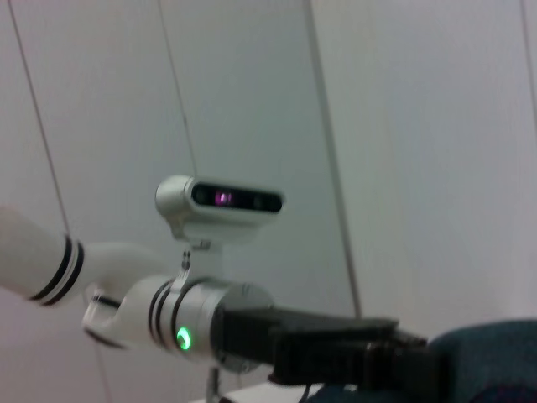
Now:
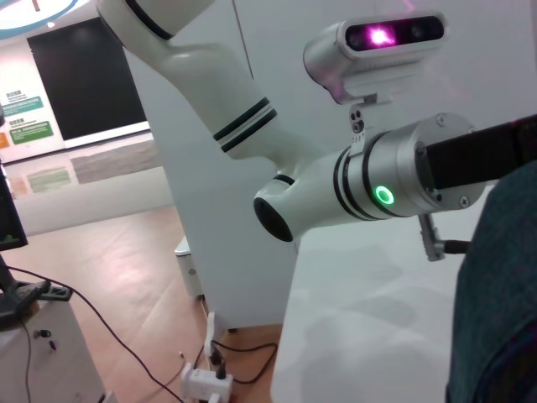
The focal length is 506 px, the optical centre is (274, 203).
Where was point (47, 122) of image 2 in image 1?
out of view
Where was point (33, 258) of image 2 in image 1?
out of view
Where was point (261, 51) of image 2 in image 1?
[78, 203]
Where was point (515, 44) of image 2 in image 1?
[323, 205]
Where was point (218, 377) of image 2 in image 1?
out of view
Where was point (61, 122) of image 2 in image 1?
out of view
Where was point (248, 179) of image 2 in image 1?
[63, 336]
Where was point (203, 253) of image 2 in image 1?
out of view
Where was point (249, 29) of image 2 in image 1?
[65, 181]
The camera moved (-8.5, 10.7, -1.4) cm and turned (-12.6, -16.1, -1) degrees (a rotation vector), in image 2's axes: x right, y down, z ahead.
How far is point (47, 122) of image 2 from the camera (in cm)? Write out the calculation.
Match in image 1: out of view, so can't triangulate
Depth by eye ≈ 456.2 cm
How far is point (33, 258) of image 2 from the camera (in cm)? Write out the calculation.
Match in image 1: out of view, so can't triangulate
Depth by eye ≈ 360.5 cm
